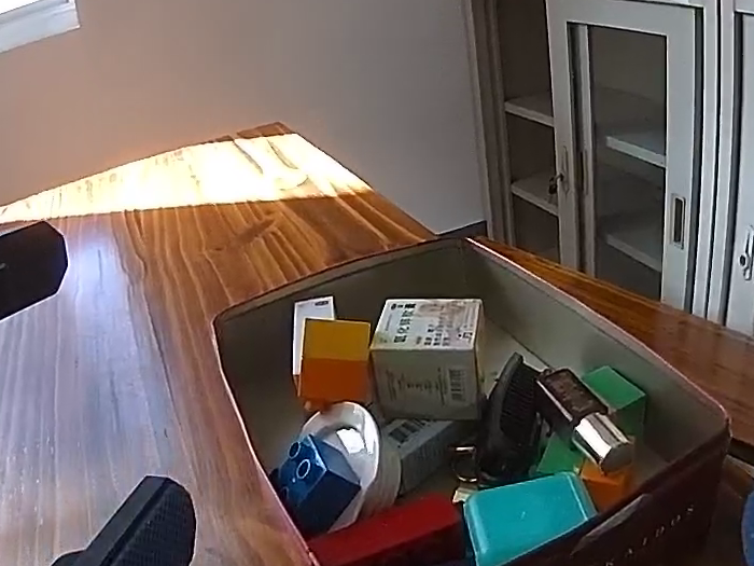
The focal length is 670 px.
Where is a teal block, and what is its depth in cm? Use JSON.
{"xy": [530, 518], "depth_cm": 24.4}
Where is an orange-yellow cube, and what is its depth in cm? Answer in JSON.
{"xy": [333, 358], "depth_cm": 30.0}
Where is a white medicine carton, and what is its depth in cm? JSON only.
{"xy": [428, 353], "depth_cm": 30.0}
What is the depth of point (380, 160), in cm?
168.4
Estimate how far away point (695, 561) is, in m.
0.263
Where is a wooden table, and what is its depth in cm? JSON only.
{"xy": [105, 374], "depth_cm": 42.9}
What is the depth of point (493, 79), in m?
1.703
